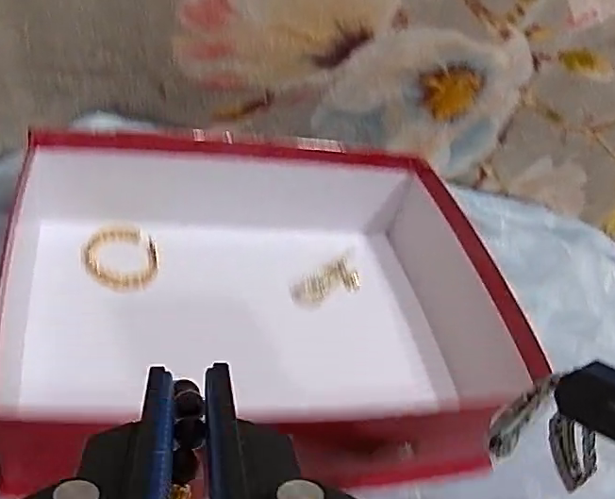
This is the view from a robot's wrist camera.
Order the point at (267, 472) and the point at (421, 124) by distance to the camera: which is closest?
The point at (267, 472).

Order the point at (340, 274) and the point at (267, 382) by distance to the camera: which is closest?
The point at (267, 382).

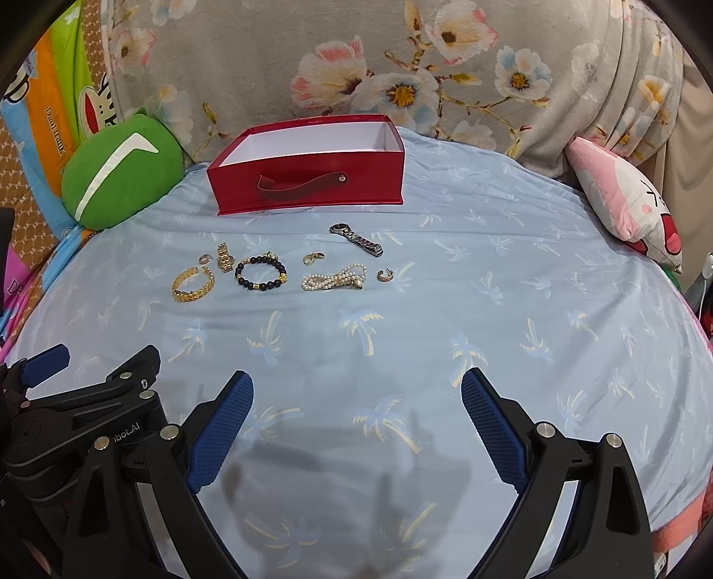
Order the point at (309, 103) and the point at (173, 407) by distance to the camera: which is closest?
The point at (173, 407).

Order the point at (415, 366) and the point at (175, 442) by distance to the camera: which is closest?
The point at (175, 442).

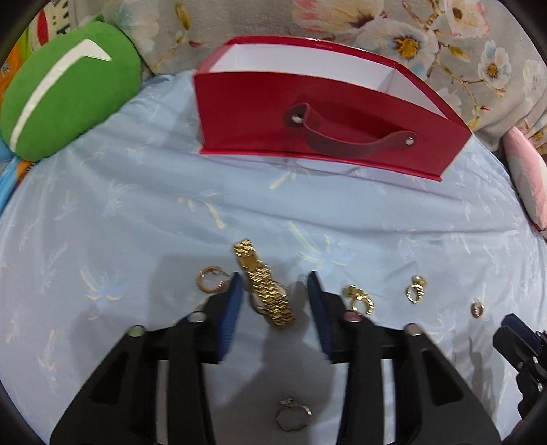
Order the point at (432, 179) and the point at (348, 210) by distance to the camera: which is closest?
The point at (348, 210).

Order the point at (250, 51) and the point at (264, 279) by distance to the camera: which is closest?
The point at (264, 279).

